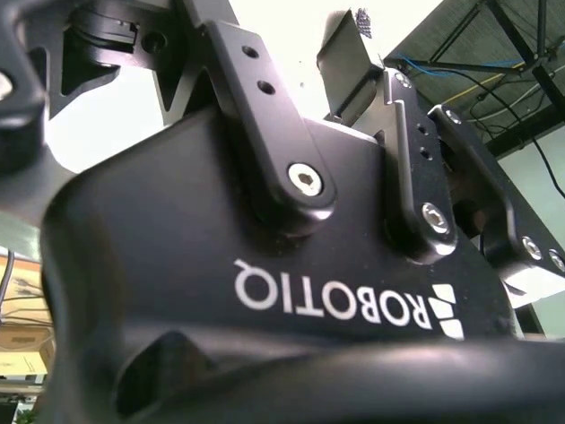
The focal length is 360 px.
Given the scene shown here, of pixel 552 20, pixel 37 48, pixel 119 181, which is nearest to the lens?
pixel 119 181

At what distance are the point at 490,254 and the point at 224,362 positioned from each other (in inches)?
3.71

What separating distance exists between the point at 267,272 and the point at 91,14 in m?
0.096

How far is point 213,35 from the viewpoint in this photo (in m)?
0.091

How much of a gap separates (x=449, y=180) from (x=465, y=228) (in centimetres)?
2.0

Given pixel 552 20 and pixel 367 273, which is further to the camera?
pixel 552 20

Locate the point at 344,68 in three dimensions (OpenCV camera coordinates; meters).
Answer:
(0.027, -0.062, 0.154)

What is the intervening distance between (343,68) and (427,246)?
0.100m

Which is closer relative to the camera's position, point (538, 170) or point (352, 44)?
point (352, 44)

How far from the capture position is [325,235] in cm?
8.0

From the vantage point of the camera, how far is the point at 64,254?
0.060 metres

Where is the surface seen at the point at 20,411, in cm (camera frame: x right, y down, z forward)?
(-249.8, 190.6, 334.7)

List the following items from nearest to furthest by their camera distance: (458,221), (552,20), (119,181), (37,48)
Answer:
(119,181)
(37,48)
(458,221)
(552,20)

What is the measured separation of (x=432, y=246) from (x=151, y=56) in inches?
4.05

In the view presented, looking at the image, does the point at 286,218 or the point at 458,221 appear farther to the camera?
the point at 458,221

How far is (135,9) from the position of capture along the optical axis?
0.345 feet

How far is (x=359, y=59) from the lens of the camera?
0.479 ft

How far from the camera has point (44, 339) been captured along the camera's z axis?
4.385 feet

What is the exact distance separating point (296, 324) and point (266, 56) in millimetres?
70

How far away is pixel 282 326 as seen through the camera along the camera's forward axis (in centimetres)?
6.4

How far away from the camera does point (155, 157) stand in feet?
0.234

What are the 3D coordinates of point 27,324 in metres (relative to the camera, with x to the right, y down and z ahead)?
(-0.978, 0.434, 1.344)

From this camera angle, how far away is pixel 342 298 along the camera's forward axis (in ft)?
0.239
